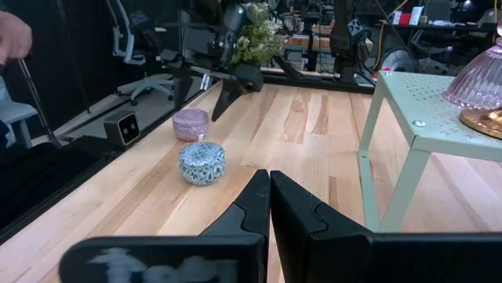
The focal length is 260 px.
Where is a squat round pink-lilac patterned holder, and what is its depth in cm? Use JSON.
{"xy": [190, 119], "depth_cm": 43.4}
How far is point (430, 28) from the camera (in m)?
3.46
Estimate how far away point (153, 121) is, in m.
0.51
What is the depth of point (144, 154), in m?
0.41
